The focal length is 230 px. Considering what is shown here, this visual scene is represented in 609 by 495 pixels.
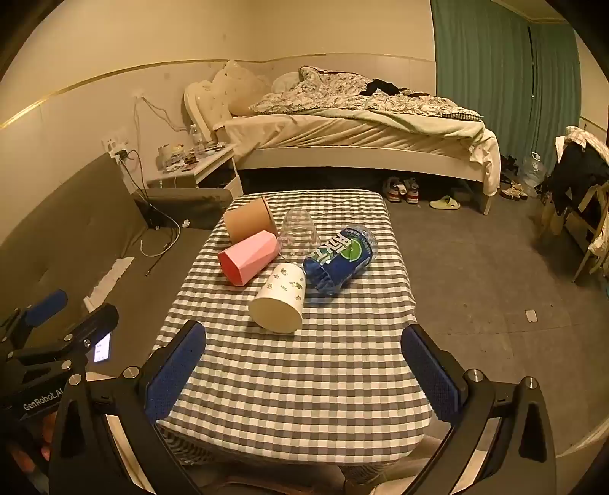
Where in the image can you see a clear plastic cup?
[298,232]

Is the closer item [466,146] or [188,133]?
[466,146]

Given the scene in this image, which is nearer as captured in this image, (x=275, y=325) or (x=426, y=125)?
(x=275, y=325)

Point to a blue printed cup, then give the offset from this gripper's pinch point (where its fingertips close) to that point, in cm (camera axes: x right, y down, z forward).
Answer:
(340, 258), offset (5.0, -3.2, 19.8)

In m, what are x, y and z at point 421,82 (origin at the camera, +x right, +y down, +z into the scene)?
(1.358, -2.010, 1.904)

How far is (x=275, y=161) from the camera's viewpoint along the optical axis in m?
1.462

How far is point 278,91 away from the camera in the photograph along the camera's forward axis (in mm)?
1563

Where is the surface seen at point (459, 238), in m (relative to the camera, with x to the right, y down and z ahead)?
(0.921, -0.100, 1.170)

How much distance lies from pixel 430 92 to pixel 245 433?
3.155 metres

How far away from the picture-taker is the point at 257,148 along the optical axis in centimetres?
143.0

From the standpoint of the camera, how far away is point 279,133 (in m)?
1.353

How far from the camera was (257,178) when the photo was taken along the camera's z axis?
1.847 meters

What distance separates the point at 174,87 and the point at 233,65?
84.7 cm

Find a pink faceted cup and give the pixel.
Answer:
(247, 258)

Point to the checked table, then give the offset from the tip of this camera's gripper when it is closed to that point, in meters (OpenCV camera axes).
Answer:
[304, 381], offset (-0.001, 0.117, 0.130)

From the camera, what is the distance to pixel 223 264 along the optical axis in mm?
375

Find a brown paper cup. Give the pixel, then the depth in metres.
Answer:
(247, 221), 0.418 metres

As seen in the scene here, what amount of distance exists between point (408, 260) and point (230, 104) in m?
1.737

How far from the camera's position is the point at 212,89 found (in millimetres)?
1358

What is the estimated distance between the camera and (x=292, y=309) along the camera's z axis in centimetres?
27.9

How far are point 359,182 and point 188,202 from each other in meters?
1.268

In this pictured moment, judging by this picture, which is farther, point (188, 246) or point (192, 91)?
point (192, 91)
